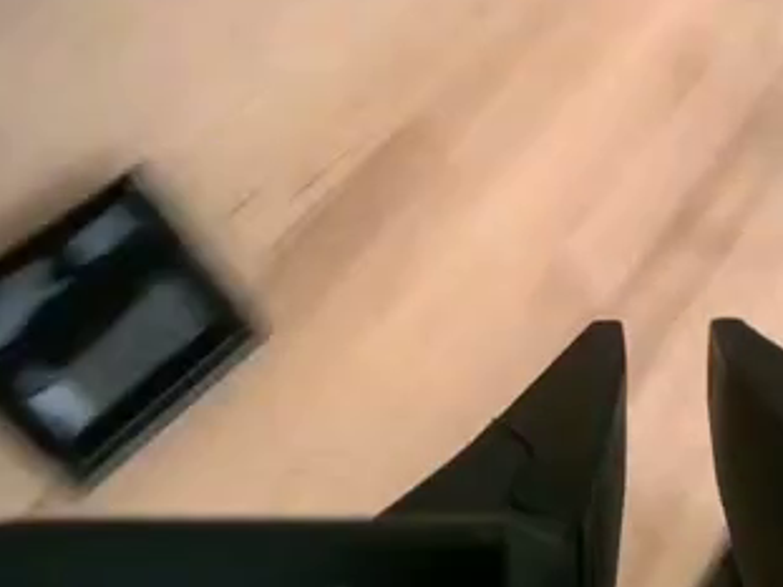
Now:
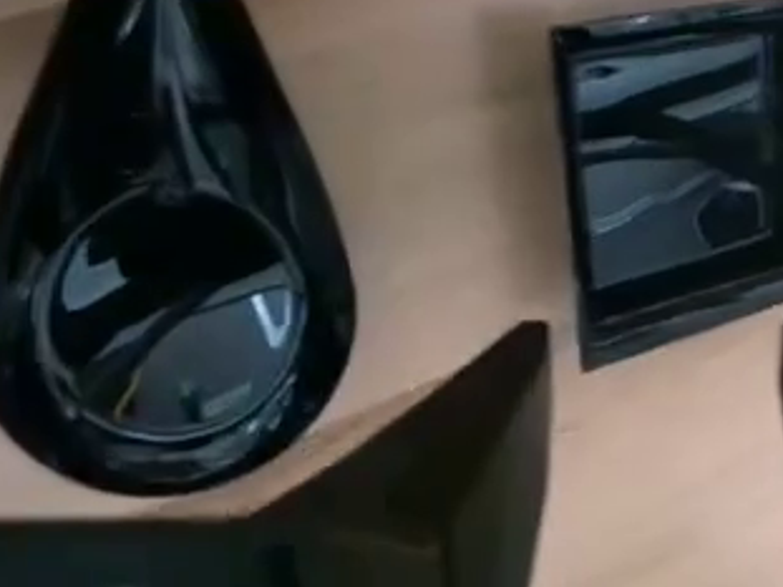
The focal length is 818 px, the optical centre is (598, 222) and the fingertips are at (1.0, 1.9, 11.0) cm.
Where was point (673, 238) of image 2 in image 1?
[118, 372]
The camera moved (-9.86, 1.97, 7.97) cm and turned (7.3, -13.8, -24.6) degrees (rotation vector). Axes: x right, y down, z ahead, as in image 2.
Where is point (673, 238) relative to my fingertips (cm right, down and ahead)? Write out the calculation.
Same point in image 1: (118, 372)
Lens distortion: small
Corrected for the turn = (118, 372) rotated by (-7.3, 13.8, 24.6) degrees = (307, 300)
Shift in x = 307 - 673 = -366 px
Pixels from centre = 307 - 598 = -291 px
Depth = (focal length · move right - pixels from centre · move ahead) / shift = (818 · (-9.86) - (-291) · 7.97) / (-366) = (-8065.48 - (-2319.27)) / (-366) = -5746.21 / (-366) = 15.7 cm
Right of the camera = (x - centre x) · depth / focal length = (673 - 598) · 15.7 / 818 = 1.4 cm
Down from the camera = (y - centre y) · depth / focal length = (238 - 222) · 15.7 / 818 = 0.3 cm
From the fingertips = (right, down, depth) - fingertips = (1.4, 0.3, 15.7) - (1.0, 1.9, 11.0) = (0.4, -1.6, 4.7) cm
Between the fingers? no
